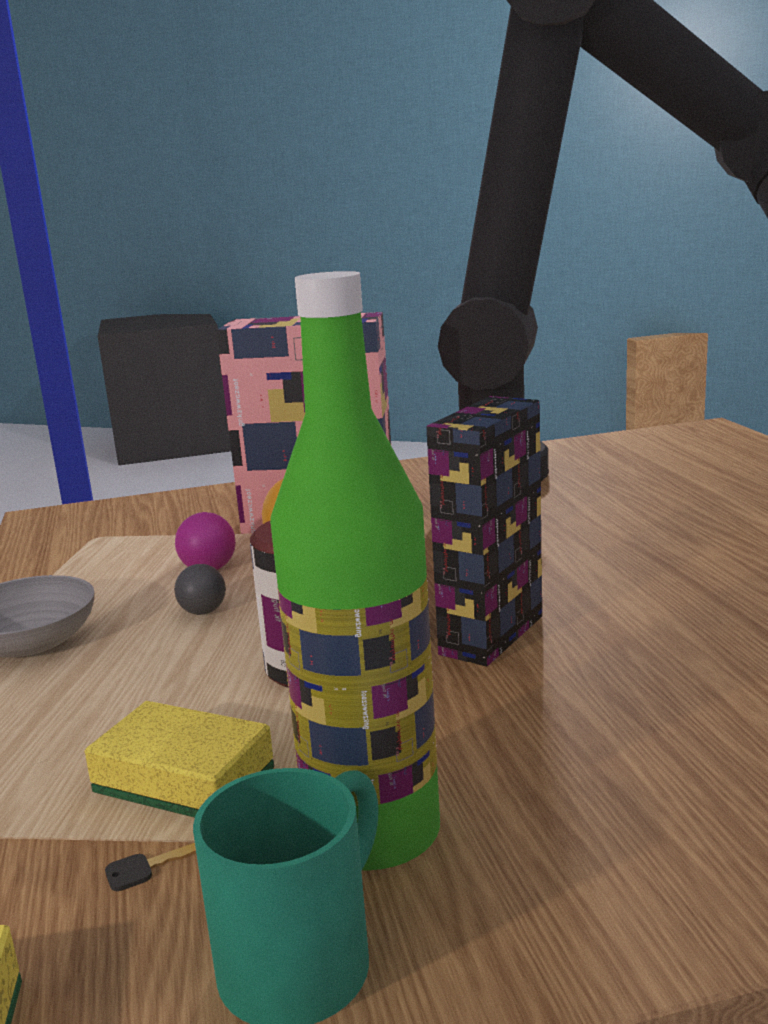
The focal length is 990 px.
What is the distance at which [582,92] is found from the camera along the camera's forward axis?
129.41 inches

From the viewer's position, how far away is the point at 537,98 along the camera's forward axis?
0.970 metres

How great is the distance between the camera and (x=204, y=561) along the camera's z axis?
89.6 centimetres

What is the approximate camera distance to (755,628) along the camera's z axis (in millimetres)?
747

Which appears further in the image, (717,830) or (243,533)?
(243,533)

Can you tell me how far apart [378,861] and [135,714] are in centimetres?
19.6

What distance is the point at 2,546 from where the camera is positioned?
3.379ft

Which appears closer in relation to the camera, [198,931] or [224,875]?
[224,875]

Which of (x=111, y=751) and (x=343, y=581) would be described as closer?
(x=343, y=581)

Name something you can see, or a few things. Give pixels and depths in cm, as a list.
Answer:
- mug [292, 908]: 40.5 cm
- bottle [355, 584]: 46.2 cm

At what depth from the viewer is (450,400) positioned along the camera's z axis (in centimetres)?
383.1

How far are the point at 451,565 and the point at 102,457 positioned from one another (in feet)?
11.641

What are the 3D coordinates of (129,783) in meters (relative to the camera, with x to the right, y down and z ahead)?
(-0.150, 0.160, 0.580)

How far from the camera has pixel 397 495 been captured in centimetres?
46.7

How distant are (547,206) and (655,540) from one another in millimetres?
370

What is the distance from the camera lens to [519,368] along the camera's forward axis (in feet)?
3.433

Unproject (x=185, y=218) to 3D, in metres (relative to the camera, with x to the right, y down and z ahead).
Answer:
(-0.808, -1.194, 4.012)

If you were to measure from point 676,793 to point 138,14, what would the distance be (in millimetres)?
4003
